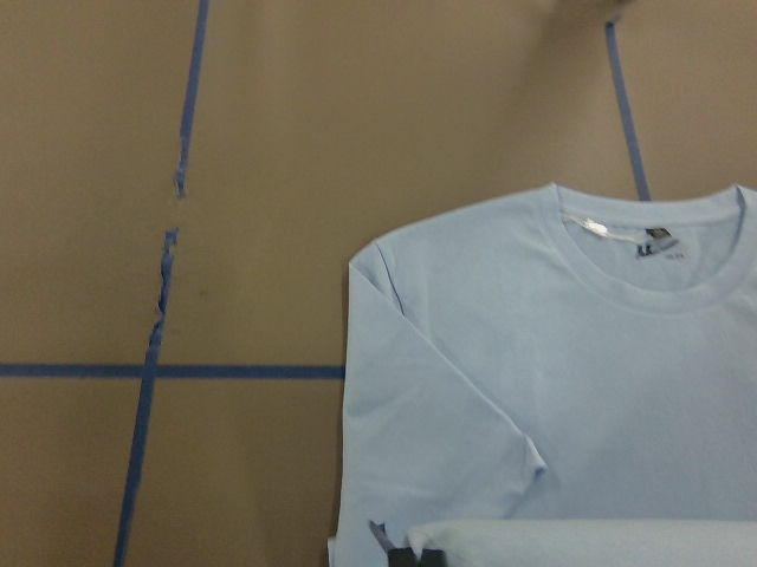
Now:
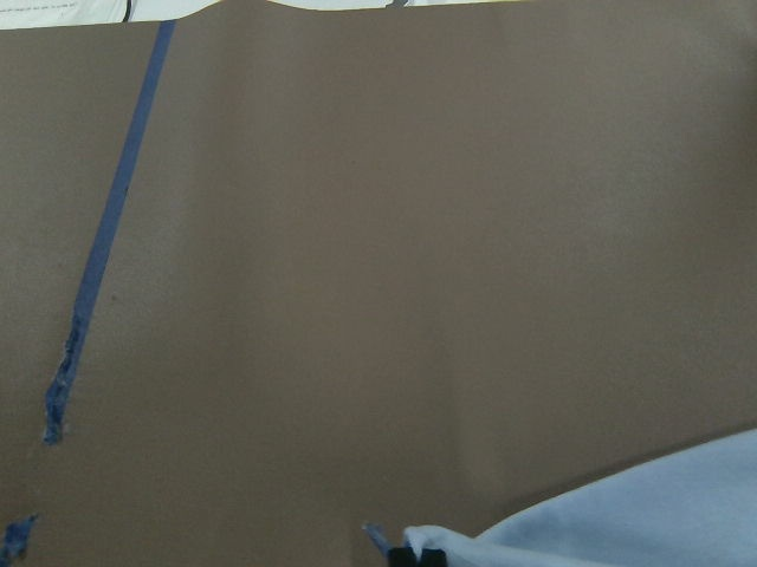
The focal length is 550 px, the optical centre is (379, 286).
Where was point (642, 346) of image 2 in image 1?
[465, 161]
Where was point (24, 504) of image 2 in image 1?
[168, 226]
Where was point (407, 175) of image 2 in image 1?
[356, 79]
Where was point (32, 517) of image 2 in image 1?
[174, 231]
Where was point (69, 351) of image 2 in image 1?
[179, 160]
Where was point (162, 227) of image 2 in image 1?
[222, 100]
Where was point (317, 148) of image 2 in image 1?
[307, 62]
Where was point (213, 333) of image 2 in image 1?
[257, 152]
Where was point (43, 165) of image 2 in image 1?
[144, 64]
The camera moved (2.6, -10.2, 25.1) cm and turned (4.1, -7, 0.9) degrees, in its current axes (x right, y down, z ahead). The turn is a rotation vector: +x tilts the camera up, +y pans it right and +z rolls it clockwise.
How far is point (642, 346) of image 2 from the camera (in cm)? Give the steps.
Match in image 1: (465, 161)
Lens distortion: small
With the camera's turn undone = (465, 161) rotated by (-4.1, 7, -0.9) degrees = (532, 197)
Disparity in y = 197 - 346 = -149 px
Pixels from centre = 197 - 286 = -89 px
Depth = (focal length * move down - pixels from centre * move ahead) / disparity = (550 * (-10.2) - (-89) * 25.1) / (-149) = (-5610 - (-2233.9)) / (-149) = -3376.1 / (-149) = 22.7 cm
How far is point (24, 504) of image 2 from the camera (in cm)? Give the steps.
Match in image 1: (168, 226)
Lens distortion: small
With the camera's turn undone = (168, 226) rotated by (-4.1, 7, -0.9) degrees = (242, 270)
Disparity in y = 270 - 504 = -234 px
Pixels from centre = 270 - 286 = -16 px
Depth = (focal length * move down - pixels from centre * move ahead) / disparity = (550 * (-10.2) - (-16) * 25.1) / (-234) = (-5610 - (-401.6)) / (-234) = -5208.4 / (-234) = 22.3 cm
